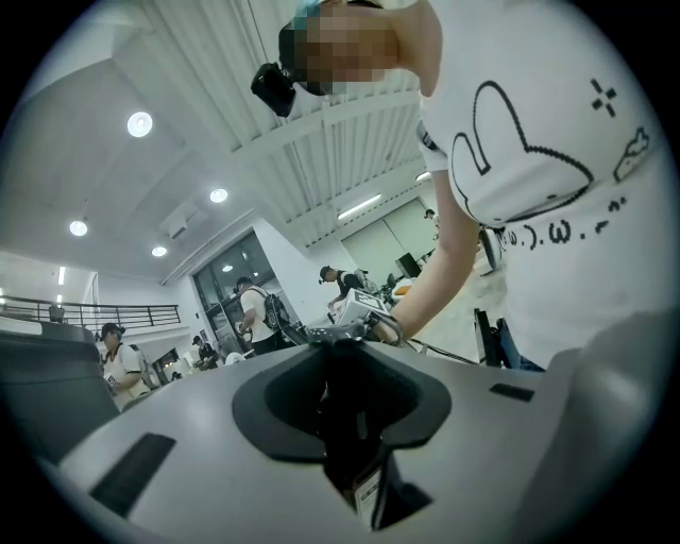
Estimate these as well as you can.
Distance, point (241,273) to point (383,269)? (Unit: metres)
4.75 m

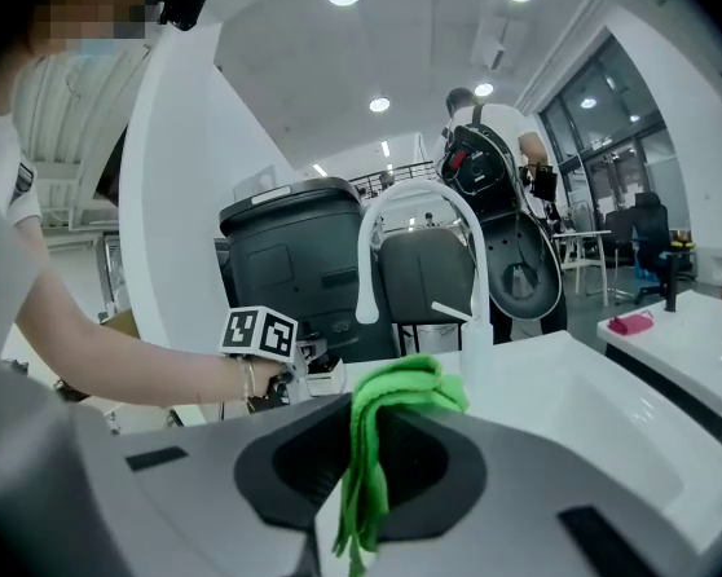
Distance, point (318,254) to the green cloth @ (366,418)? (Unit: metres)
0.58 m

